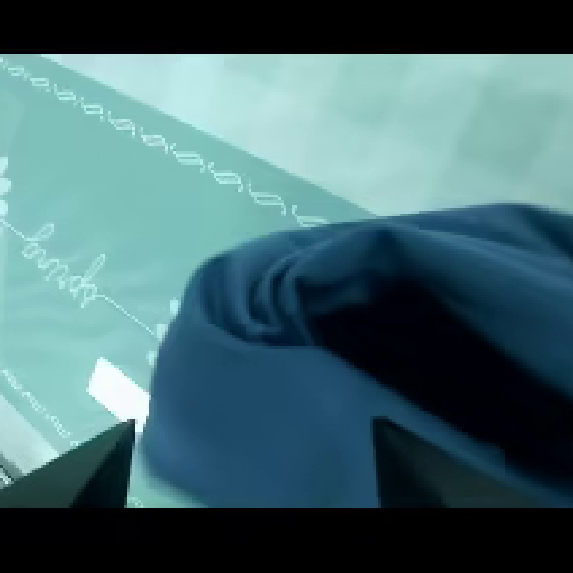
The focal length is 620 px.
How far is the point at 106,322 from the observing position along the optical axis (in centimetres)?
45.4

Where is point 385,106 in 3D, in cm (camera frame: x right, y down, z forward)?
(5.1, -9.4, 33.3)

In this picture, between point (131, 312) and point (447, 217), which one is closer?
point (447, 217)

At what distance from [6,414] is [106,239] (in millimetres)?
199

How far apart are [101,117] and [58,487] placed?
1.241 feet

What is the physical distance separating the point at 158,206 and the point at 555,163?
251 millimetres

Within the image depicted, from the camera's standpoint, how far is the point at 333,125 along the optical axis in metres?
0.350

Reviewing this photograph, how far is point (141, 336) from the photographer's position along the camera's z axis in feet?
1.420

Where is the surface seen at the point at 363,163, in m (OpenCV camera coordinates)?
(0.041, -0.066, 0.338)

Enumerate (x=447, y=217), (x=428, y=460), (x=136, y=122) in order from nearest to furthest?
(x=428, y=460) → (x=447, y=217) → (x=136, y=122)

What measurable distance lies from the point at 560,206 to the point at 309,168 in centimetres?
13.5

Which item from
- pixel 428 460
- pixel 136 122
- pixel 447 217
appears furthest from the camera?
pixel 136 122

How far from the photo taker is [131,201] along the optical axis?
1.448 ft

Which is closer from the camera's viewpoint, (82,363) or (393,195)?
(393,195)

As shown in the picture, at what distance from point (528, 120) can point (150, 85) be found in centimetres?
25.6

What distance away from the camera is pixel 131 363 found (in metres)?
0.439

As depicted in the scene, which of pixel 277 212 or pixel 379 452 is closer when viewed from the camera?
pixel 379 452

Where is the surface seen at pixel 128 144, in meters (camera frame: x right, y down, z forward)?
(-0.114, -0.102, 0.444)

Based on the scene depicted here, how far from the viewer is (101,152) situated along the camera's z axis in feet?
1.510

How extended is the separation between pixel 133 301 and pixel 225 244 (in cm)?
9.3

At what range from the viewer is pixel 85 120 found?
0.472 metres

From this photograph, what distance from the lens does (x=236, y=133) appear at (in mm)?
389

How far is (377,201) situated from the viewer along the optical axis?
0.333 metres
